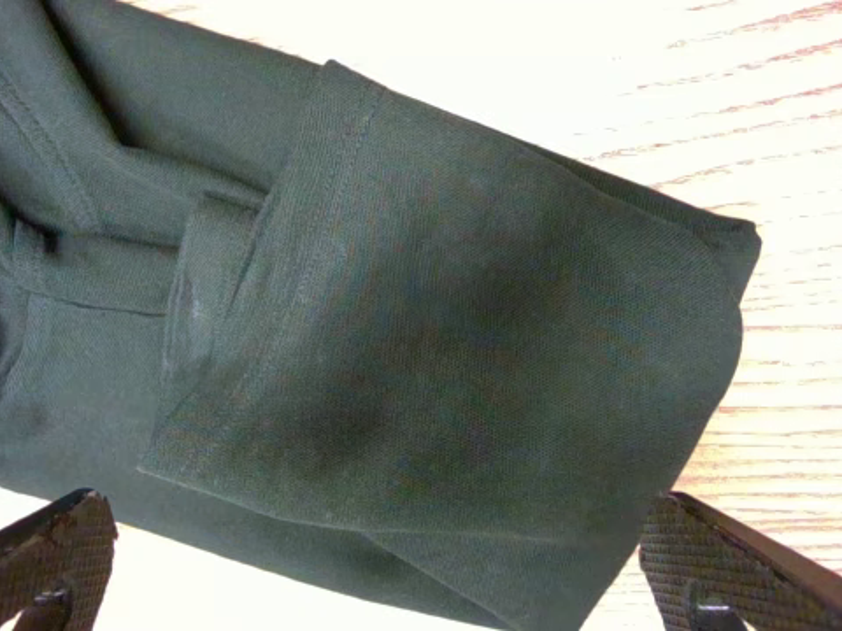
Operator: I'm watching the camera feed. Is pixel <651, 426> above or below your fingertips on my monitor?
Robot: above
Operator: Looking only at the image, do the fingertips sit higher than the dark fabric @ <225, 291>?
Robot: no
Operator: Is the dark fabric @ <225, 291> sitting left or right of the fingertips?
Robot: left
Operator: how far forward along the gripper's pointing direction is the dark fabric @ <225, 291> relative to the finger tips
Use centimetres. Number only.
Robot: 10.6
